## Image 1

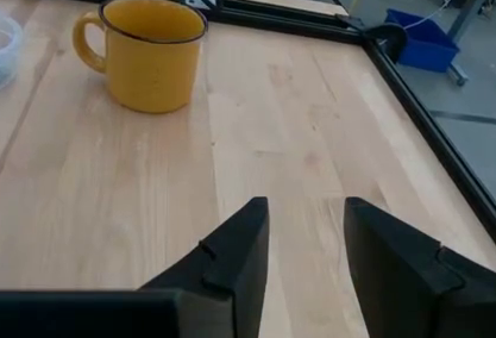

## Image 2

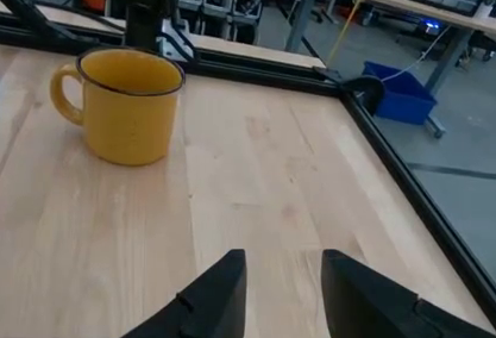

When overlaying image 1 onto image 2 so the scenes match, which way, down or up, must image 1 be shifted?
Down.

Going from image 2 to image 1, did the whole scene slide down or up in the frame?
Up.

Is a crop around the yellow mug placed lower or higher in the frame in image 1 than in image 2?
Higher.

